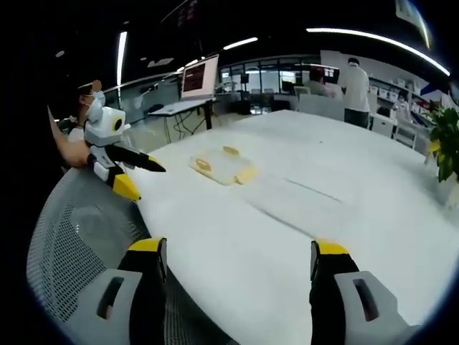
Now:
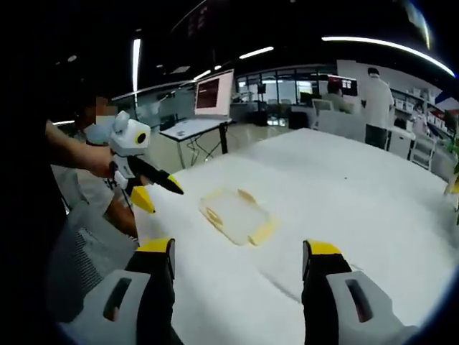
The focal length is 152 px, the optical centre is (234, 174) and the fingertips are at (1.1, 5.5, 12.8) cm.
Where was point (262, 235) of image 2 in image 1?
[246, 177]
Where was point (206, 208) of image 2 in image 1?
[196, 160]
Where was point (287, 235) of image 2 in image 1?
[269, 177]
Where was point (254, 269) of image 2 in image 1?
[241, 200]
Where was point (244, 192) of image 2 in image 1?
[229, 148]
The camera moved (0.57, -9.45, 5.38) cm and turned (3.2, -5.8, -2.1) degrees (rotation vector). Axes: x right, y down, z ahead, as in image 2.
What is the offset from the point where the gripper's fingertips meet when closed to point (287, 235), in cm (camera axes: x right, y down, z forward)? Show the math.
Match in image 1: (269, 177)
Lens distortion: too large to triangulate
Depth by eye ≈ 27.6 cm
Right of the camera ≈ 10.5 cm
Down from the camera ≈ 12.1 cm
From the fingertips = (right, down, depth) - fingertips = (10.5, 12.1, 27.6) - (1.1, 5.5, 12.8) = (9.4, 6.6, 14.8) cm
Would the fingertips close on that exact spot? no
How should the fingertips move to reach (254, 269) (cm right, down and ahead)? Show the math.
Match in image 1: (241, 200)
Lens distortion: too large to triangulate
Depth by eye ≈ 22.0 cm
Right of the camera ≈ 3.4 cm
Down from the camera ≈ 16.0 cm
From the fingertips = (right, down, depth) - fingertips = (3.4, 16.0, 22.0) - (1.1, 5.5, 12.8) = (2.3, 10.5, 9.2) cm
Would the fingertips close on that exact spot? no
